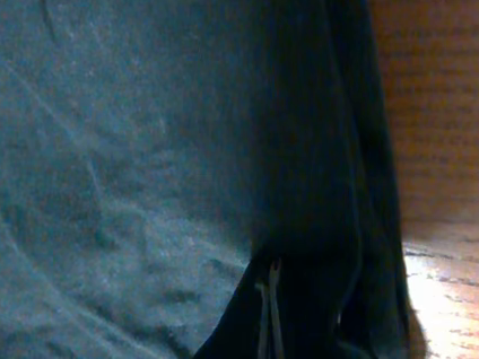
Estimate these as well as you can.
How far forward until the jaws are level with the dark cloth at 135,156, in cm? 2 cm.
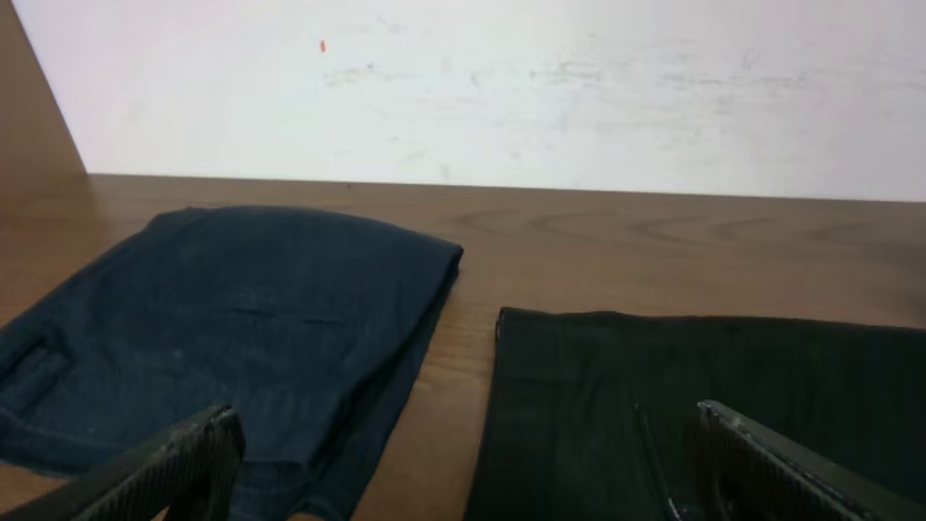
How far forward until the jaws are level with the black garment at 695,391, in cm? 17 cm.
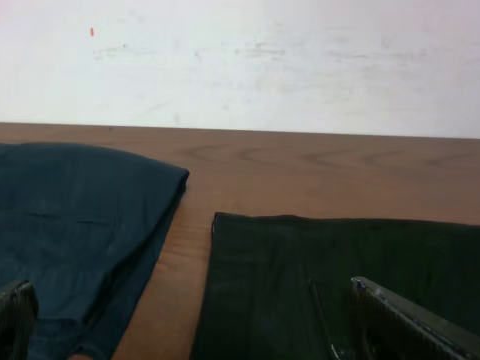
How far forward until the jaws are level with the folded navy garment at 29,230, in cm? 18 cm.
